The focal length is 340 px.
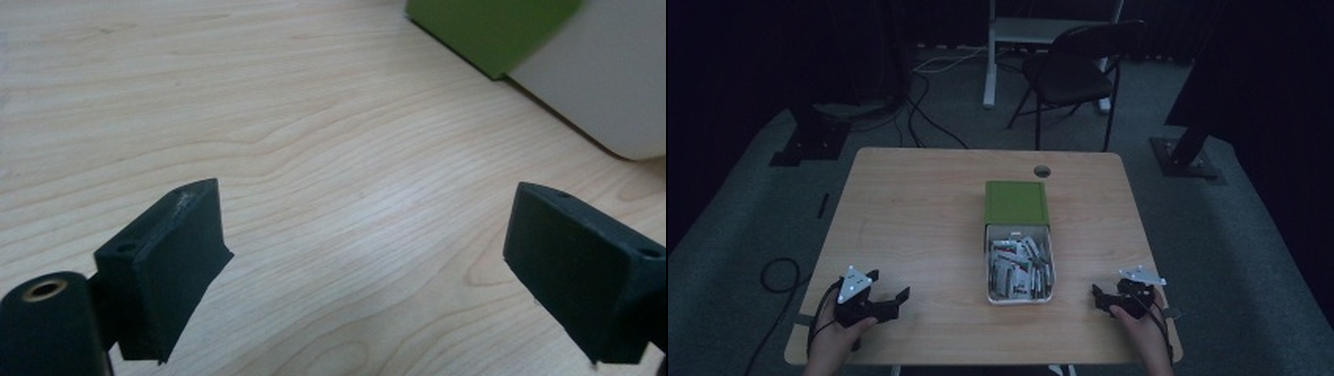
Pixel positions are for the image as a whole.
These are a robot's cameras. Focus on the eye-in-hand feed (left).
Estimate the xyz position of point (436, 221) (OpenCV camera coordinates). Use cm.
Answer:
(5.0, 1.6, 16.6)

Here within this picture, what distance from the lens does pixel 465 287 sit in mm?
145

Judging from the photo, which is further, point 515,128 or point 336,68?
point 336,68

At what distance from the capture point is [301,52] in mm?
258

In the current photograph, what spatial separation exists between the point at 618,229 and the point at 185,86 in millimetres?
224

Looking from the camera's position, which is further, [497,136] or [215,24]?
[215,24]

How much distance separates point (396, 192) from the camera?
0.579ft

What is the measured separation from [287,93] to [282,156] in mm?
58

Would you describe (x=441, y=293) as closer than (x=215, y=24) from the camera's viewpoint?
Yes

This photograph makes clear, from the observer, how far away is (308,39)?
0.889 ft

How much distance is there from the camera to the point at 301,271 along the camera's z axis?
0.467 ft

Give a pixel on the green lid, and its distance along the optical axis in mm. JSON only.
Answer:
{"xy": [492, 31], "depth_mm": 244}

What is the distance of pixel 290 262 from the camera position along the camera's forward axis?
0.144 metres

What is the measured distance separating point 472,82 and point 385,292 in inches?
7.38

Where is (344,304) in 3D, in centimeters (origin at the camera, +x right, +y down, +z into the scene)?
(0.5, 4.6, 13.5)

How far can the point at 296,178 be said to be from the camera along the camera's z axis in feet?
0.575

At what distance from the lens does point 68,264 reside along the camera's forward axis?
134mm

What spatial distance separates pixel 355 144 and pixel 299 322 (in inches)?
4.12
